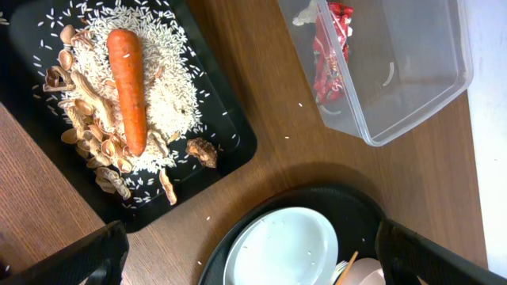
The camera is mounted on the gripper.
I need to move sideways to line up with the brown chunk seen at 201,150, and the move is 2.5 inches to the left.
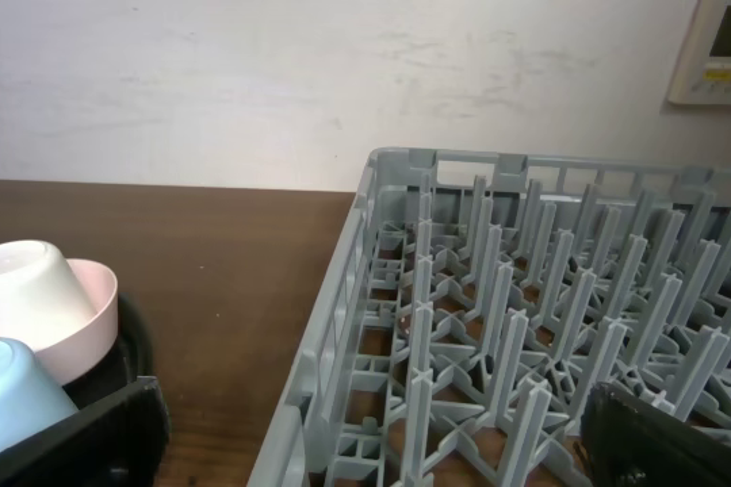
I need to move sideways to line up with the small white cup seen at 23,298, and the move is 8.8 inches to the left.
